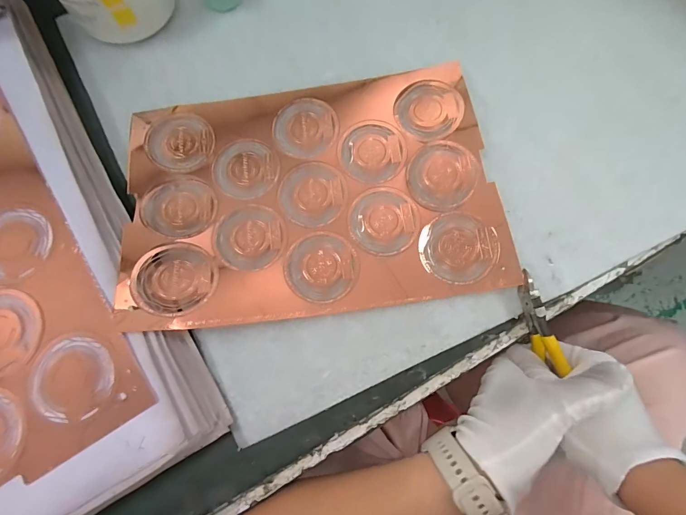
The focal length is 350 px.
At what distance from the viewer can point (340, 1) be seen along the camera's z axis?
357mm

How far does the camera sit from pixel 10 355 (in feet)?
0.795

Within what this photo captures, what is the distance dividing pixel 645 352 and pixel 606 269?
229 mm

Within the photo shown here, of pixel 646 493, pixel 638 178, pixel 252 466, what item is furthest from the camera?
pixel 638 178

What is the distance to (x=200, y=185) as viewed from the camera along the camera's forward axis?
0.311 m

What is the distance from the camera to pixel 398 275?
0.947 ft

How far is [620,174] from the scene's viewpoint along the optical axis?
307 mm

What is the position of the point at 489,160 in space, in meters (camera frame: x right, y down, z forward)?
(0.127, -0.085, 0.309)

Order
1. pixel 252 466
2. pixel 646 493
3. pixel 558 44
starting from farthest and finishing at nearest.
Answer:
pixel 558 44
pixel 252 466
pixel 646 493

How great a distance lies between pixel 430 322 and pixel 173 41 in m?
0.358

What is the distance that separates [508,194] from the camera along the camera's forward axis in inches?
11.95

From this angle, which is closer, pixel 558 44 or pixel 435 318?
pixel 435 318

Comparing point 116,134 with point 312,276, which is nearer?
point 312,276

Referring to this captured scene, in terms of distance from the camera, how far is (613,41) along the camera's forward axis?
34.2 centimetres

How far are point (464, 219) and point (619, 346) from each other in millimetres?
325

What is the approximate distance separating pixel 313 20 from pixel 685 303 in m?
1.261

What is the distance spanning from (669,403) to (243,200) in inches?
20.42

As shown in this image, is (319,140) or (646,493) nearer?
(646,493)

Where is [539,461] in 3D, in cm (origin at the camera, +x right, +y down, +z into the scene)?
(12.2, 12.6, 22.0)

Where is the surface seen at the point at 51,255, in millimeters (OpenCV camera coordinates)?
(-212, -1, 258)

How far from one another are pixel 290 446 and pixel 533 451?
0.163m

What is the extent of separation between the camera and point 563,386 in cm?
22.7

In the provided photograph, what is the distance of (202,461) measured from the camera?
26.3cm
